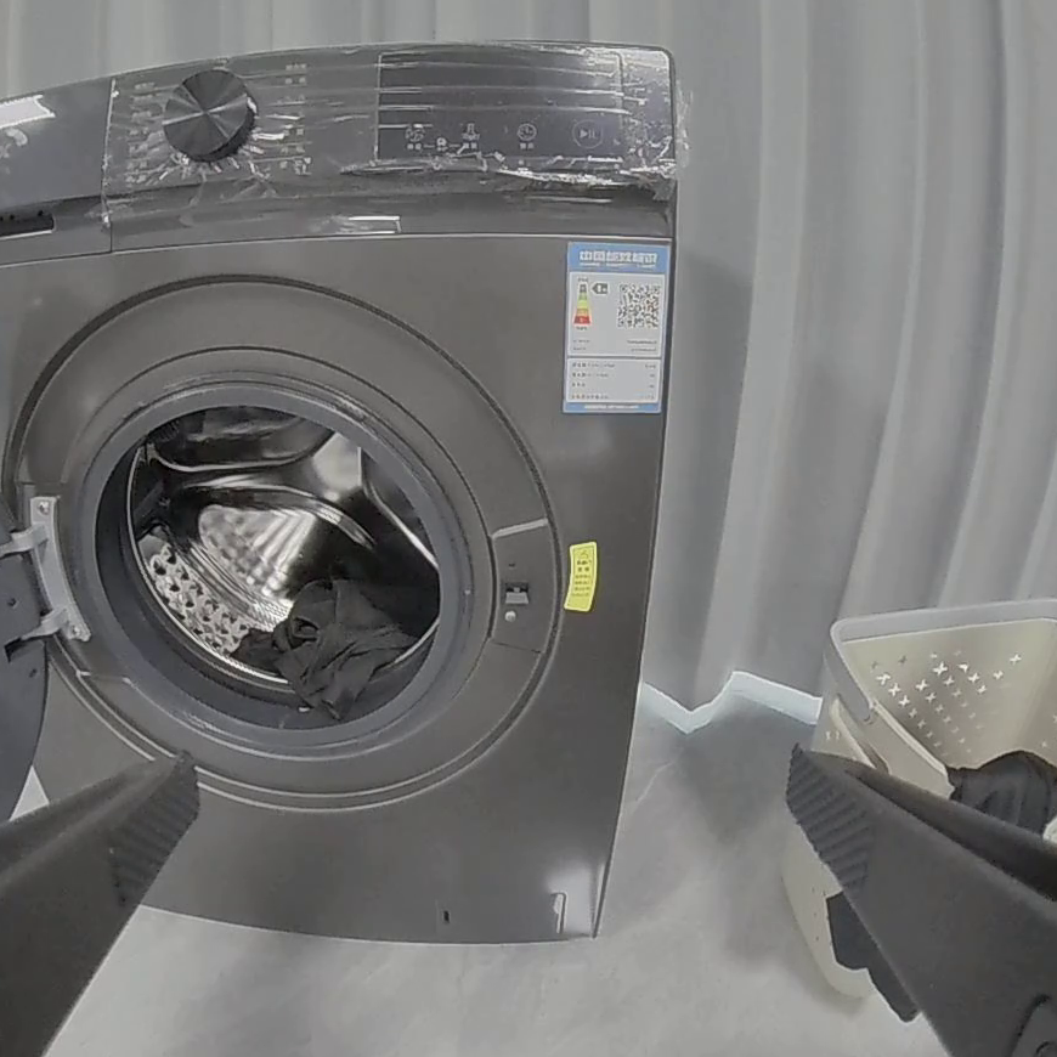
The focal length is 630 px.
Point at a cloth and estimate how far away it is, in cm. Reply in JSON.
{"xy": [338, 638], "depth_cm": 56.5}
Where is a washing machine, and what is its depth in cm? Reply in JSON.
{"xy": [273, 476], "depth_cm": 75.3}
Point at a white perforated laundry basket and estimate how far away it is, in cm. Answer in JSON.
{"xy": [930, 690], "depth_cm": 62.2}
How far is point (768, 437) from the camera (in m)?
0.869
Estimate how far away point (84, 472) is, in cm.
44.1
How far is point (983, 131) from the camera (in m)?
0.705
